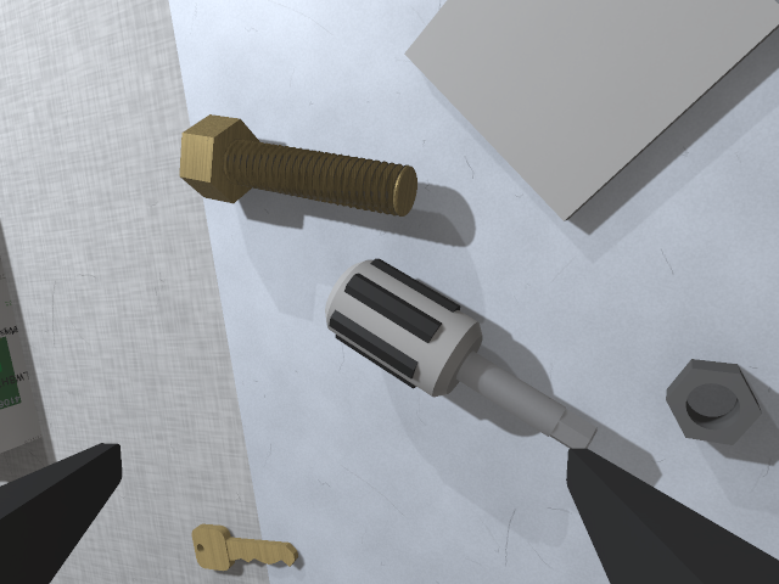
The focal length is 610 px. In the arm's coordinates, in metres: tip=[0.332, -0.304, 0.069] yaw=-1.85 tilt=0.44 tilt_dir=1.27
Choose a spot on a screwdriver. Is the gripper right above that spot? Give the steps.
Screwdriver: pixel (435, 346)
Spot straight below the gripper: (428, 393)
Offset right in the image ≈ 0.003 m
Offset up in the image ≈ 0.015 m
Image right, in the arm's axes = (cos(yaw), sin(yaw)) = (cos(-1.85), sin(-1.85)) = (-0.276, -0.961)
Image up, in the arm's axes = (-sin(yaw), cos(yaw)) = (0.961, -0.276)
Move = offset right × image right + offset up × image up = 0.003 × (-0.276, -0.961) + 0.015 × (0.961, -0.276) = (0.014, -0.007) m
Target = tip + move = (0.332, -0.304) + (0.014, -0.007) = (0.346, -0.311) m
Distance to move = √(0.014² + (-0.007)²) = 0.016 m
Lined up (within 0.02 m)? 0.016 < 0.02, so yes
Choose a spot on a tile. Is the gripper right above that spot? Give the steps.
Tile: pixel (582, 77)
Spot straight below the gripper: (428, 393)
Offset right in the image ≈ 0.036 m
Offset up in the image ≈ 0.089 m
Image right, in the arm's axes = (cos(yaw), sin(yaw)) = (cos(-1.85), sin(-1.85)) = (-0.276, -0.961)
Image up, in the arm's axes = (-sin(yaw), cos(yaw)) = (0.961, -0.276)
Move = offset right × image right + offset up × image up = 0.036 × (-0.276, -0.961) + 0.089 × (0.961, -0.276) = (0.076, -0.059) m
Target = tip + move = (0.332, -0.304) + (0.076, -0.059) = (0.408, -0.363) m
Distance to move = √(0.076² + (-0.059)²) = 0.096 m
Lined up (within 0.02 m)? 0.096 ≥ 0.02, so no
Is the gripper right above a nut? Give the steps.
Nut: pixel (710, 425)
Spot straight below the gripper: (428, 393)
Offset right in the image ≈ 0.074 m
Offset up in the image ≈ -0.002 m
Image right, in the arm's axes = (cos(yaw), sin(yaw)) = (cos(-1.85), sin(-1.85)) = (-0.276, -0.961)
Image up, in the arm's axes = (-sin(yaw), cos(yaw)) = (0.961, -0.276)
Move = offset right × image right + offset up × image up = 0.074 × (-0.276, -0.961) + (-0.002) × (0.961, -0.276) = (-0.022, -0.071) m
Target = tip + move = (0.332, -0.304) + (-0.022, -0.071) = (0.310, -0.375) m
Distance to move = √((-0.022)² + (-0.071)²) = 0.074 m
Lined up (within 0.02 m)? 0.074 ≥ 0.02, so no
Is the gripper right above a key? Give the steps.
Key: pixel (230, 549)
Spot straight below the gripper: (428, 393)
Offset right in the image ≈ -0.093 m
Offset up in the image ≈ -0.088 m
Image right, in the arm's axes = (cos(yaw), sin(yaw)) = (cos(-1.85), sin(-1.85)) = (-0.276, -0.961)
Image up, in the arm's axes = (-sin(yaw), cos(yaw)) = (0.961, -0.276)
Move = offset right × image right + offset up × image up = -0.093 × (-0.276, -0.961) + (-0.088) × (0.961, -0.276) = (-0.059, 0.114) m
Target = tip + move = (0.332, -0.304) + (-0.059, 0.114) = (0.273, -0.190) m
Distance to move = √((-0.059)² + 0.114²) = 0.128 m
Lined up (within 0.02 m)? 0.128 ≥ 0.02, so no
